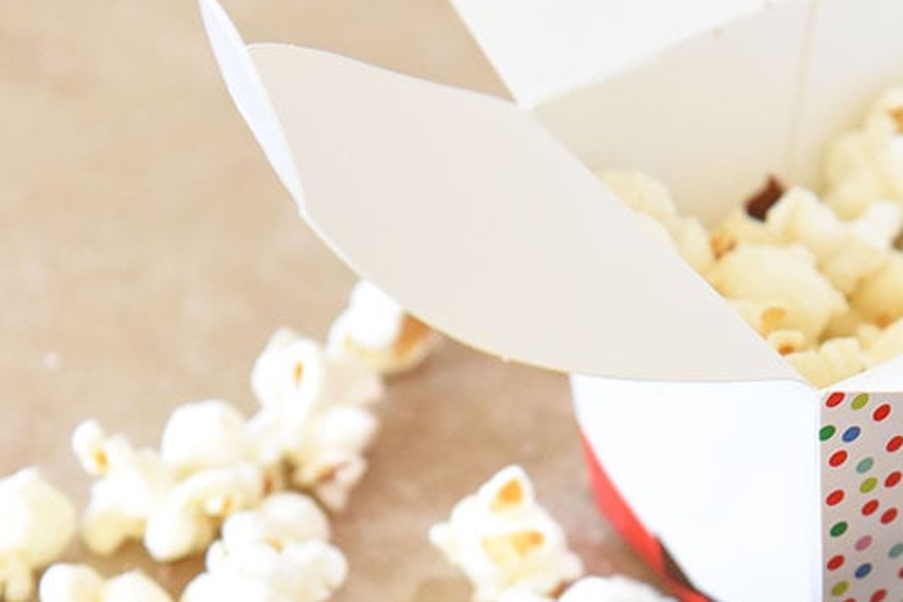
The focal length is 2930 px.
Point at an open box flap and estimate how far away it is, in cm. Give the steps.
Pixel: (483, 219)
Endpoints: (202, 7), (785, 379)
Span in pixels = √((785 - 202)² + (379 - 7)²) = 692 px
Real span ≈ 9.2 cm
Depth = focal length × real span / span in pixels = 2930 × 9.2 / 692 = 39.0 cm
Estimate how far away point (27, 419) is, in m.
0.491
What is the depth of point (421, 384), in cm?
50.7
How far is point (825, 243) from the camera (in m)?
0.475
